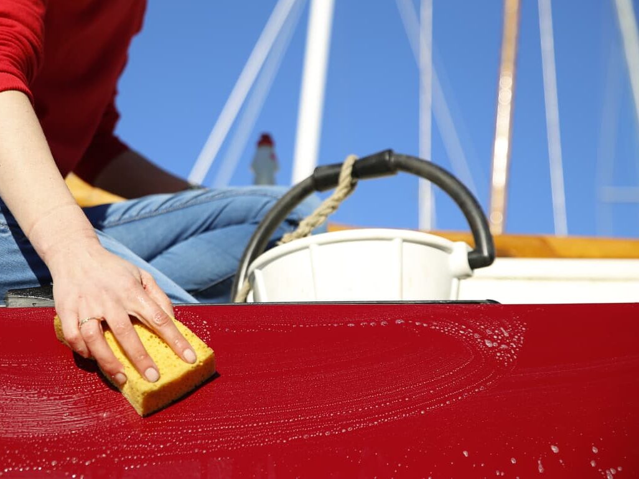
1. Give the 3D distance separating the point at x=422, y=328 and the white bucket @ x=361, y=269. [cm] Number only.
27.6
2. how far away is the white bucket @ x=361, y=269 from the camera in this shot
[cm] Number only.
144.9
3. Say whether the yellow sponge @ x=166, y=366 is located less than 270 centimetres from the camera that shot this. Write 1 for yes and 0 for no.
1
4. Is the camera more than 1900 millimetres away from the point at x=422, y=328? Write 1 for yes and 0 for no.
0
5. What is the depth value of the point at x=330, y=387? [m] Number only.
1.096
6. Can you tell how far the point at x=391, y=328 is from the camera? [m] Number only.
1.178
